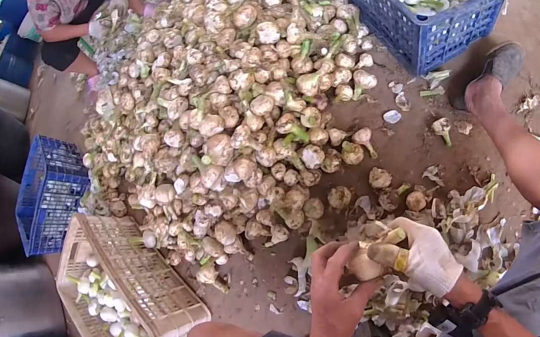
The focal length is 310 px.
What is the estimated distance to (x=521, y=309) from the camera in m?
0.308

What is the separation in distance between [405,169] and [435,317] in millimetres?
436

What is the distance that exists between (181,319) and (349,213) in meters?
0.557

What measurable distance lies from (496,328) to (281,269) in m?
0.592

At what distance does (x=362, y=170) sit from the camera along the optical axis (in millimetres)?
738

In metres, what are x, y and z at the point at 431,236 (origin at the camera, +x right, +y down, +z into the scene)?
(0.200, 0.083, 0.333)

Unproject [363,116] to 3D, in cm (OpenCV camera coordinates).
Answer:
(23.8, -13.9, 76.1)

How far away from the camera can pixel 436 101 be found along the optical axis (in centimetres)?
68.6

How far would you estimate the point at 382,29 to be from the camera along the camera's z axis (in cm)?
73.2

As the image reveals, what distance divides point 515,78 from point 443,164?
0.361m

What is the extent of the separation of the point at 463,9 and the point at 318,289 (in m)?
0.618

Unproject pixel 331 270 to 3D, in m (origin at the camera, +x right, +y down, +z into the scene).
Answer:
(0.074, 0.127, 0.358)

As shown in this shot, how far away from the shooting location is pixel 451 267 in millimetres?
307

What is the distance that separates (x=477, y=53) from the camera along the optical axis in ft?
2.135

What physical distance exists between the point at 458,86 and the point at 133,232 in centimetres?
112.2

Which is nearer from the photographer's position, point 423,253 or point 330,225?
point 423,253

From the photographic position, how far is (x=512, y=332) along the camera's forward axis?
0.778 ft

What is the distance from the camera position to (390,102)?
0.737 meters

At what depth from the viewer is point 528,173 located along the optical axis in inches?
15.44
